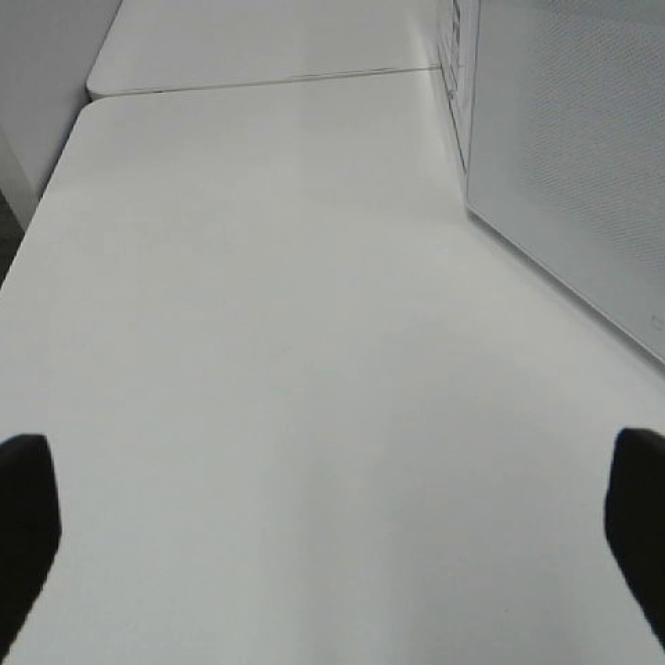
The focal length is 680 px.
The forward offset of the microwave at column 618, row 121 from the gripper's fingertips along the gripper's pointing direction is 27 cm.
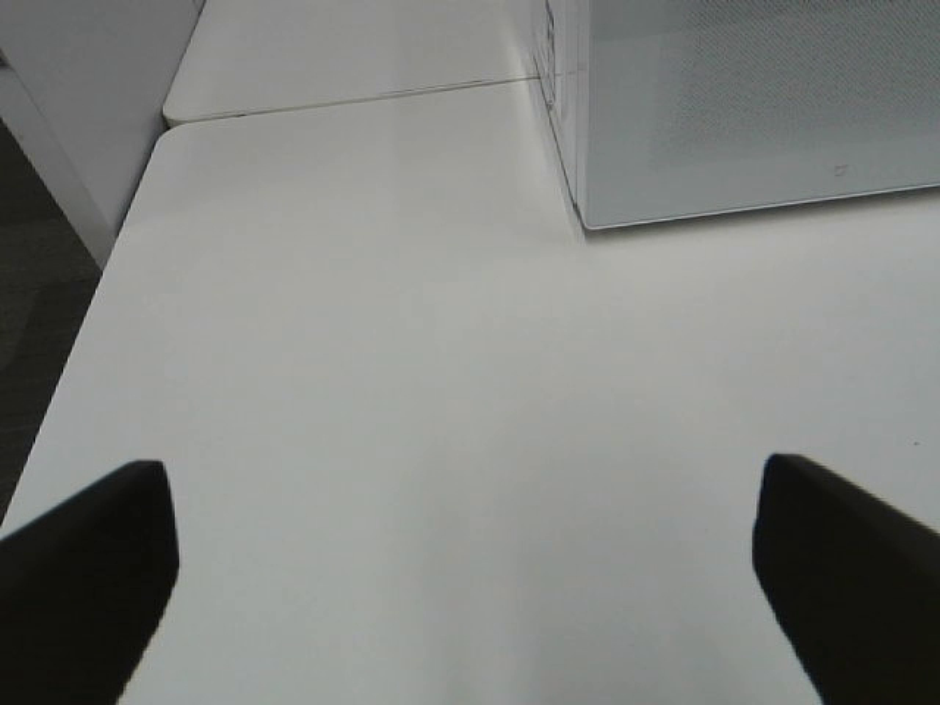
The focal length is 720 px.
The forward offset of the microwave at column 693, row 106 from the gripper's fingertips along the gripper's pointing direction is 36 cm.
